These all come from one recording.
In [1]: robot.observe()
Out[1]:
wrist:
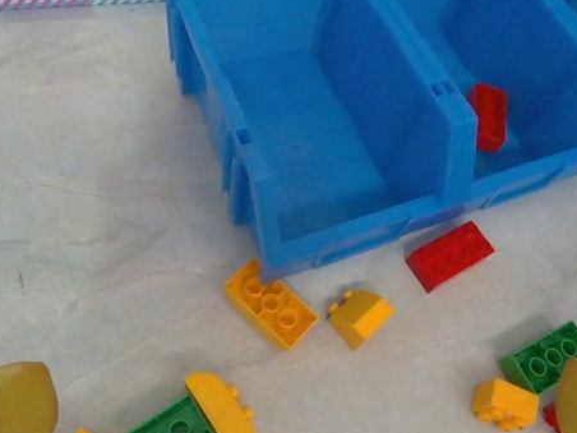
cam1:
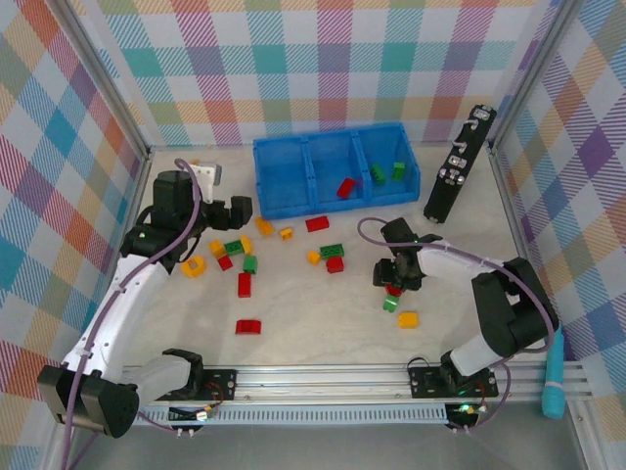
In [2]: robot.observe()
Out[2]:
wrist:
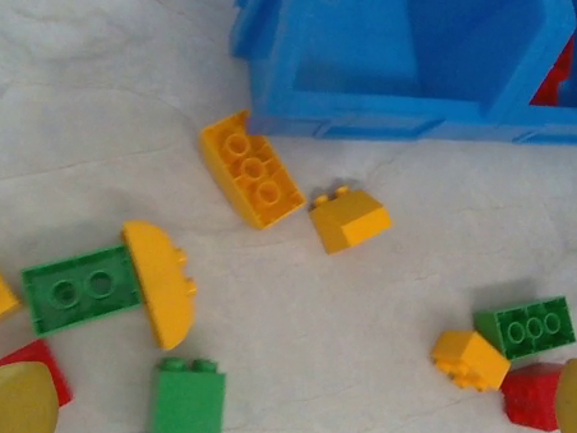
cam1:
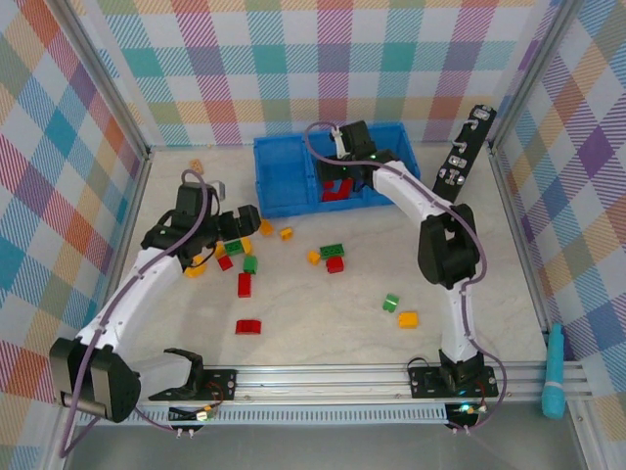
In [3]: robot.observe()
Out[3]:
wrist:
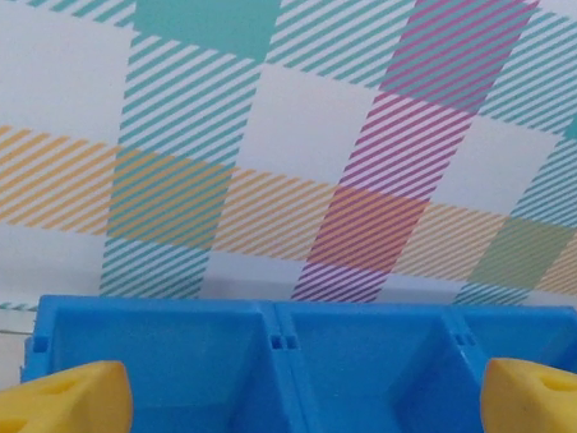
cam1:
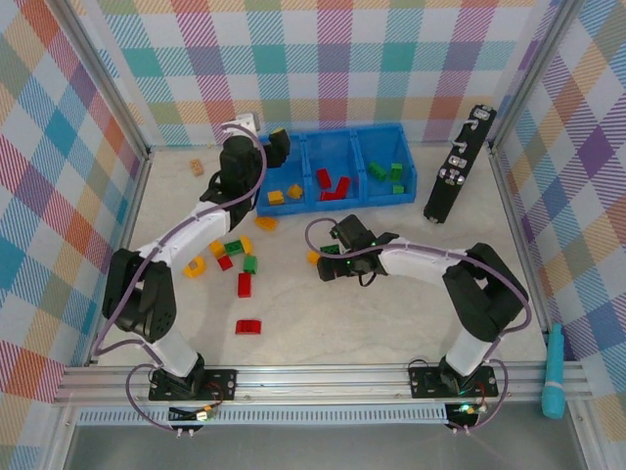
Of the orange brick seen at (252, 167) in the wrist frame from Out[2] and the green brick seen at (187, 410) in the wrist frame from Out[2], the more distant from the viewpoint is the orange brick.
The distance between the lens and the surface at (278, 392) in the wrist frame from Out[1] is 34.5 cm.
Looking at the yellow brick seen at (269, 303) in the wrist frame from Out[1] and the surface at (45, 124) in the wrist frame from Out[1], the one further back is the surface at (45, 124) in the wrist frame from Out[1].
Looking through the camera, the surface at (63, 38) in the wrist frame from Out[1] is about 46.0 cm away.
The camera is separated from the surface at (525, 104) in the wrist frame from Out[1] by 45.9 cm.
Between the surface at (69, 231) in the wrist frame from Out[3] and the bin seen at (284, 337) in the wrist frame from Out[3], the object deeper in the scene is the surface at (69, 231) in the wrist frame from Out[3].
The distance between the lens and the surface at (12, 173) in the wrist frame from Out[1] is 39.2 cm.
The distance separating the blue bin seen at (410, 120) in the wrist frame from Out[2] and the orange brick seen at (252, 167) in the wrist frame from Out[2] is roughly 9.6 cm.
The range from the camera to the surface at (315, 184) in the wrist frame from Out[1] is 42.2 cm.
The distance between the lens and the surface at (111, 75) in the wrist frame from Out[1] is 44.8 cm.
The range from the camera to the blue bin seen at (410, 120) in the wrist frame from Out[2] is 29.0 cm.
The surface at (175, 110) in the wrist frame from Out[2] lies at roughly 29.1 cm from the camera.
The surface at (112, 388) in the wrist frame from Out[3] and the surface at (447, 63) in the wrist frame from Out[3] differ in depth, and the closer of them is the surface at (112, 388) in the wrist frame from Out[3].
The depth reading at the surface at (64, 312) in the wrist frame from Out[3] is 31.0 cm.
